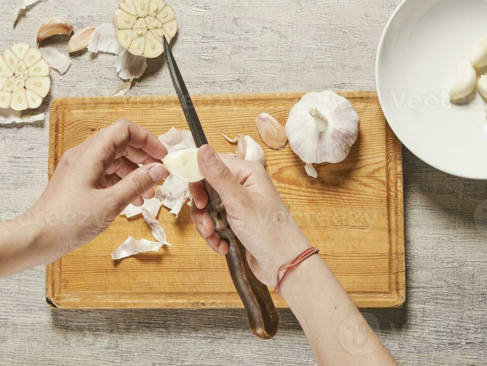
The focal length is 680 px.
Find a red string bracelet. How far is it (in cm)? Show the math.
Location: (293, 265)
Edges: (275, 287), (314, 246)
Size in the image = sqrt((314 - 275)**2 + (287 - 246)**2) = 57 px
Real size ~ 4.2 cm
Depth = focal length * real size / size in the image = 680 * 4.2 / 57 = 50.1 cm
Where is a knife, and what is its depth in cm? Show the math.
Location: (217, 213)
Edges: (163, 37), (266, 336)
Size in the image = sqrt((266 - 163)**2 + (336 - 37)**2) = 316 px
Real size ~ 24.4 cm
Depth = focal length * real size / size in the image = 680 * 24.4 / 316 = 52.5 cm
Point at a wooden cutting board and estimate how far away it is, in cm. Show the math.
Location: (195, 269)
Edges: (49, 266), (402, 200)
Size in the image = sqrt((402 - 49)**2 + (266 - 200)**2) = 359 px
Real size ~ 31.7 cm
Depth = focal length * real size / size in the image = 680 * 31.7 / 359 = 60.0 cm
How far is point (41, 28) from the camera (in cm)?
63.8
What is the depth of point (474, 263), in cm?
61.2
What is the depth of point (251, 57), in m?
0.63
